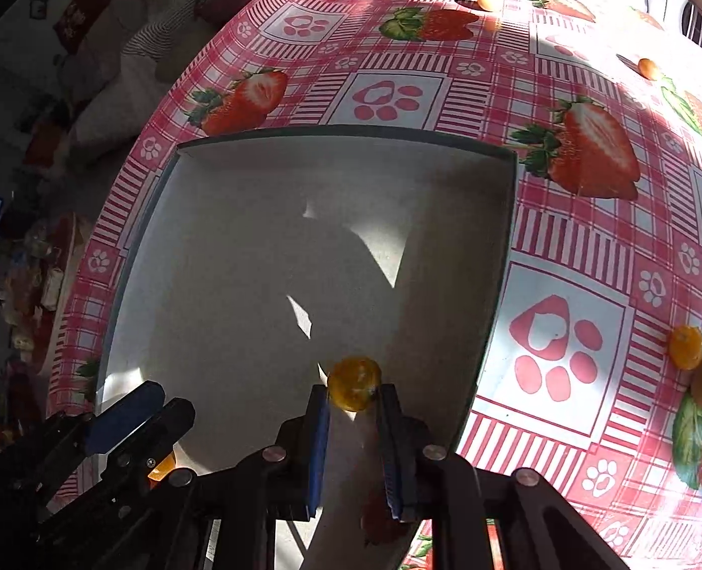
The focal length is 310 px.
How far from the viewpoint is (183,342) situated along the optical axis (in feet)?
0.563

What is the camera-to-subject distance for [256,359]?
0.495 ft

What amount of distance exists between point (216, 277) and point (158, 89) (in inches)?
46.27

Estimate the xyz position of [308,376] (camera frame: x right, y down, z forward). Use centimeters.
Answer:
(-2.0, 4.2, 13.9)

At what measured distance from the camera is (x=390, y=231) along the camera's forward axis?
5.76 inches

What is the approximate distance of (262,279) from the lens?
0.532 ft

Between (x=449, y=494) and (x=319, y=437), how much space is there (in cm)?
4.3

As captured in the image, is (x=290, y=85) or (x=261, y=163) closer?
(x=261, y=163)

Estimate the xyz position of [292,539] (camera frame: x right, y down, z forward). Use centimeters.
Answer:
(-3.1, 13.0, 11.8)

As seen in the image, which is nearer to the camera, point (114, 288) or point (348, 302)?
point (348, 302)

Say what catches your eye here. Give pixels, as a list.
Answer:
- tray (500, 256)

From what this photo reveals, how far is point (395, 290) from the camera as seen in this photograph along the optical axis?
13.8cm

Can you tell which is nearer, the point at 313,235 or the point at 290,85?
the point at 313,235

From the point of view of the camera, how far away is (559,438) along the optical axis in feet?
0.323

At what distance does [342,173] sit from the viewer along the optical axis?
163 mm

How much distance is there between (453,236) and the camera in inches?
5.35

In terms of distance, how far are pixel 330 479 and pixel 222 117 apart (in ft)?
0.887

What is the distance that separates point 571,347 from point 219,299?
184 millimetres
